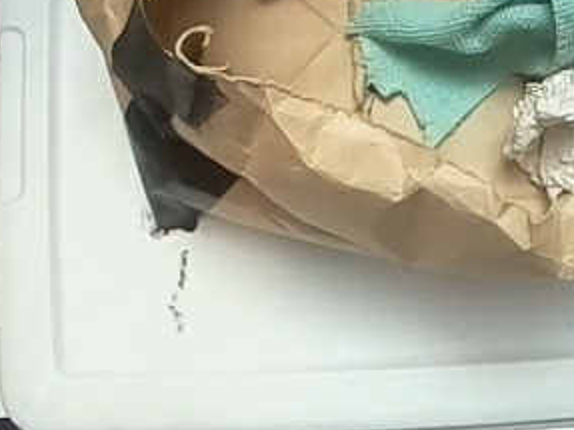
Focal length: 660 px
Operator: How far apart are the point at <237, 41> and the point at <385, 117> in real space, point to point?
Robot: About 7.9 centimetres.
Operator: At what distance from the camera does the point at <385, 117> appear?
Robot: About 30.2 centimetres.
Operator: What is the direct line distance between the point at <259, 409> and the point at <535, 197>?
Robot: About 15.5 centimetres.
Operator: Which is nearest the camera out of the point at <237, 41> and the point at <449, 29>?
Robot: The point at <449, 29>.
